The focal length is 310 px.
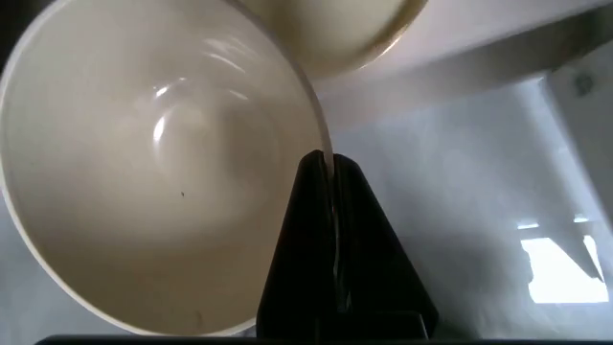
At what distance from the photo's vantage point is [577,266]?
51.6 cm

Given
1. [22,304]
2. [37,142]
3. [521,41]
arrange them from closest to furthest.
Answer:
[37,142], [521,41], [22,304]

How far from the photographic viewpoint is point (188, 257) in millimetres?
173

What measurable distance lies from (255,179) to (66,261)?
0.099m

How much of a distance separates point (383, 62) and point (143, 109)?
0.504ft

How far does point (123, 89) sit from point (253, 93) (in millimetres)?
74

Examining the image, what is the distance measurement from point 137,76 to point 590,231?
65.9 centimetres

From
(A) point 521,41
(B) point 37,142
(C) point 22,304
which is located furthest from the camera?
(C) point 22,304

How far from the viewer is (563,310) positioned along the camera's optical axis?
53.6 centimetres

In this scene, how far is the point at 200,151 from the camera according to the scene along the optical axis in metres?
0.186

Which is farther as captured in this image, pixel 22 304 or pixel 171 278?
pixel 22 304

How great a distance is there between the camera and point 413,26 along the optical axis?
0.201 meters

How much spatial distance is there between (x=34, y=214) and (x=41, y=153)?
30 millimetres

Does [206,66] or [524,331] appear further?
[524,331]

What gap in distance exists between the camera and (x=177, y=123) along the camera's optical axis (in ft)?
0.609

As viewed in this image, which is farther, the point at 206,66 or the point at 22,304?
the point at 22,304

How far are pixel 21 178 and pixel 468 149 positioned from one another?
59.5cm

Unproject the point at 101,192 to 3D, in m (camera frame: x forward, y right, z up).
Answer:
(0.173, -0.112, -0.012)

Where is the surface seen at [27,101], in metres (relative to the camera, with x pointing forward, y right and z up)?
(0.150, -0.132, 0.033)

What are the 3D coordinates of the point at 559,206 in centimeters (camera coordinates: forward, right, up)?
(51.4, 42.1, -5.9)

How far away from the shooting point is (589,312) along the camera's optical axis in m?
0.521

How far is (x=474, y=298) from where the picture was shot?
1.942ft

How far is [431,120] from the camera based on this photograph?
1.894ft
